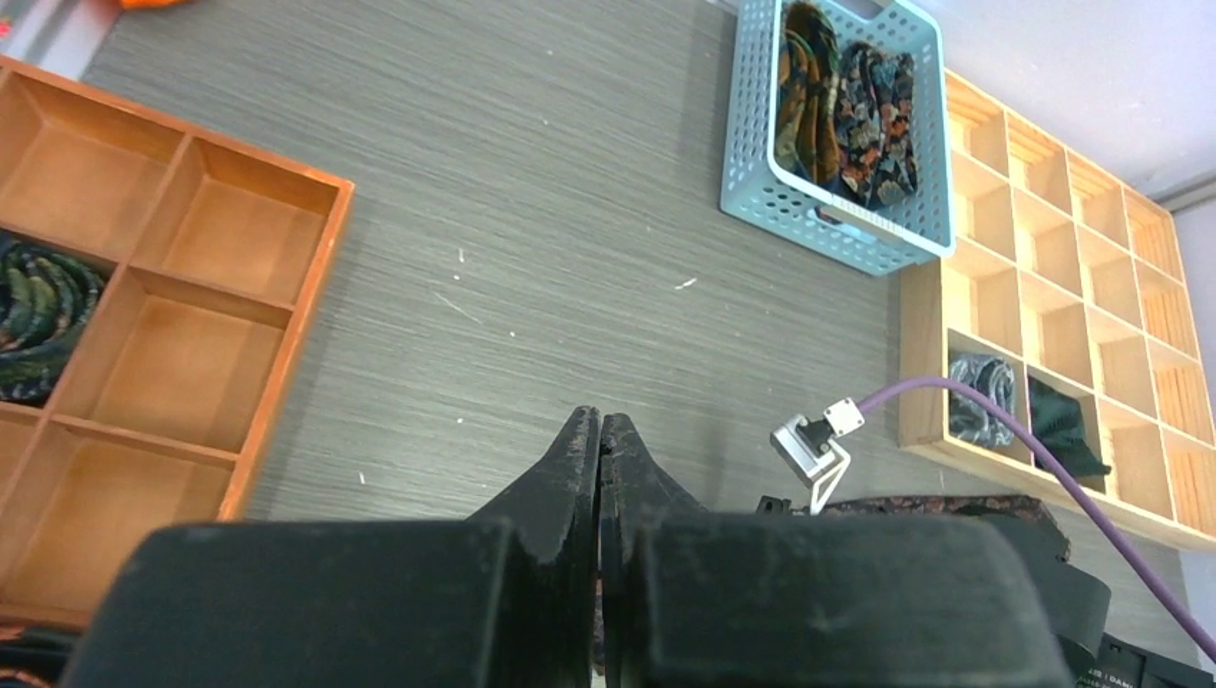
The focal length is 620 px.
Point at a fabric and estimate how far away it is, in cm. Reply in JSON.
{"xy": [52, 285], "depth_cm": 29.7}
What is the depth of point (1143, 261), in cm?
75.4
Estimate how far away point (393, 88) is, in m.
0.46
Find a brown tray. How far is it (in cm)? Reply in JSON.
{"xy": [208, 221], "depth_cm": 37.7}
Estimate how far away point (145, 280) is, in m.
0.33
